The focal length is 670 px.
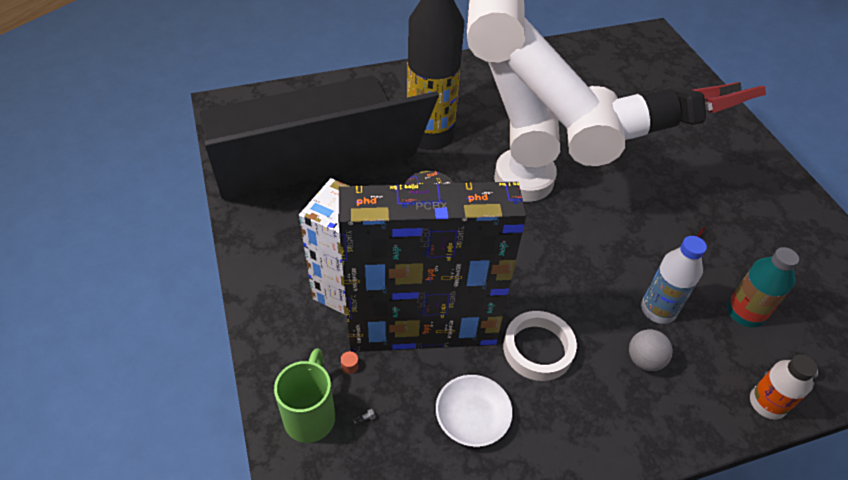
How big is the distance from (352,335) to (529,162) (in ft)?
1.317

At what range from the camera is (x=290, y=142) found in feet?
3.213

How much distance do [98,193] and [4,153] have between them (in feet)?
1.208

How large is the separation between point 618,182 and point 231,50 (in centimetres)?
174.6

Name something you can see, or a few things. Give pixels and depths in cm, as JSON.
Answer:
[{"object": "bottle", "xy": [674, 281], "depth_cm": 91.4}]

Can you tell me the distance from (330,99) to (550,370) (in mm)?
665

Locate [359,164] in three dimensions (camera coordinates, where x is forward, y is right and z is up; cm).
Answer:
(115.0, -11.0, 12.9)

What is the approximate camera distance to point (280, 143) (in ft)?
3.188

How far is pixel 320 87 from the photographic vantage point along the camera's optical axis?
1285 millimetres

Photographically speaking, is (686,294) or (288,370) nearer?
(288,370)

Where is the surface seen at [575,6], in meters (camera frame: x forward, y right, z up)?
(2.715, 0.612, 0.944)

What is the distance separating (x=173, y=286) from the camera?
1.782m

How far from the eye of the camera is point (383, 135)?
1.065 meters

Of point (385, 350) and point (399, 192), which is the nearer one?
point (399, 192)

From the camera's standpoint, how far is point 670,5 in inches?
108.13

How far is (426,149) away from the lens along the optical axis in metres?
1.203

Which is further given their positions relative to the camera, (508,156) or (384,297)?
(508,156)

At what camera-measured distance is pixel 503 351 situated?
0.949 meters
